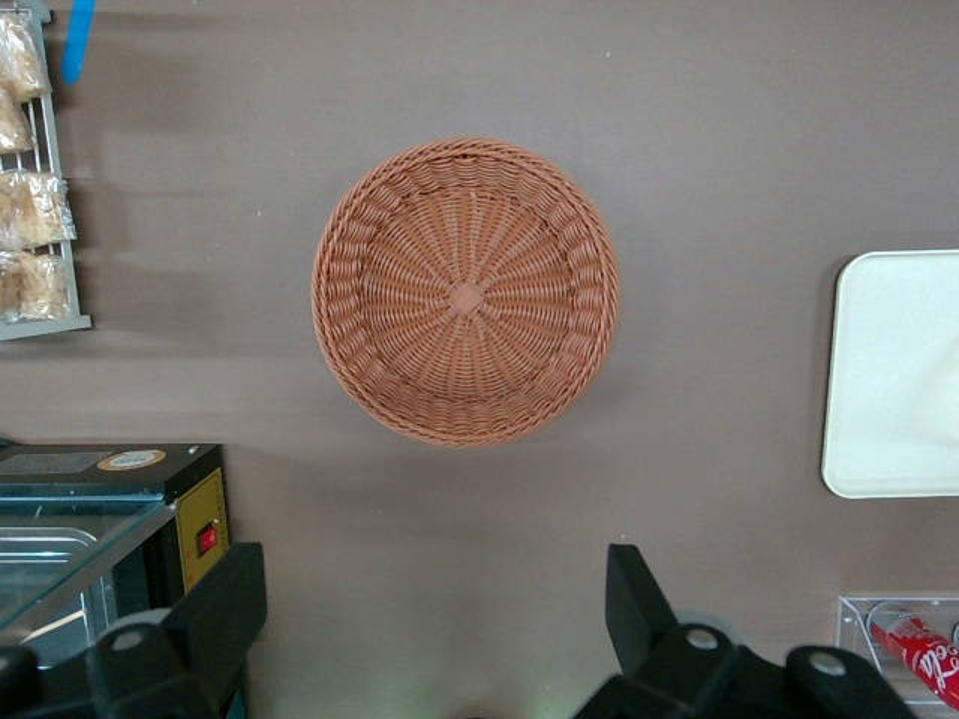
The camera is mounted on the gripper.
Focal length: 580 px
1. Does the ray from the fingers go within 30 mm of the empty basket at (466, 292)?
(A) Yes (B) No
(B)
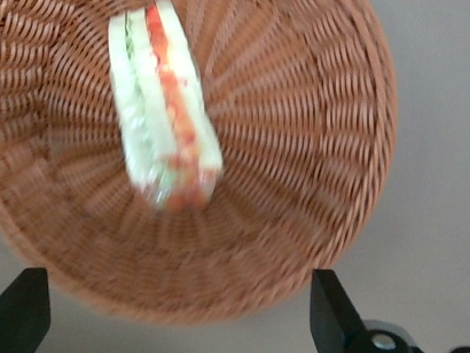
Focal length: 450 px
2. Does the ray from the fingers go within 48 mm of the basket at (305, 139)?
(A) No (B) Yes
(A)
